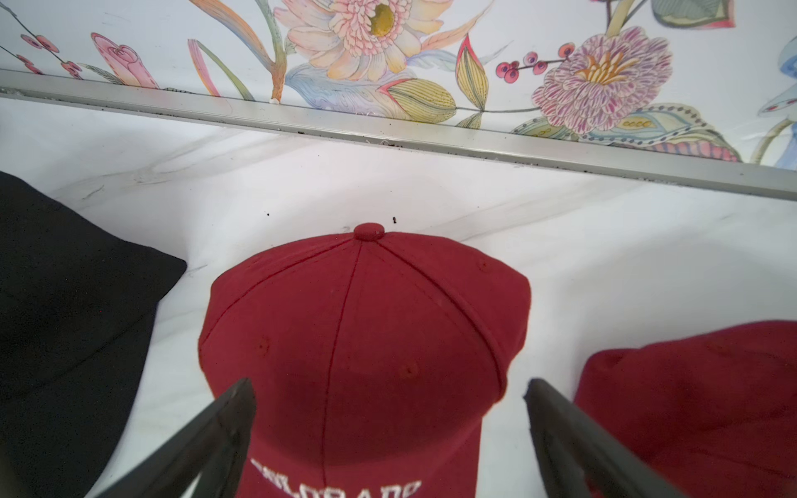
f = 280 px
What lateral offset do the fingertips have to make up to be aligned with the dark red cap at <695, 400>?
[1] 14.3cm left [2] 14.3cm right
[2]
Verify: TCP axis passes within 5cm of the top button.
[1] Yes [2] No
[1]
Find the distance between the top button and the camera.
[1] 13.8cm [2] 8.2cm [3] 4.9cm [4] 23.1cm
[1]
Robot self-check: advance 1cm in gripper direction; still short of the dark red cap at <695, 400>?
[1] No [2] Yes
[2]
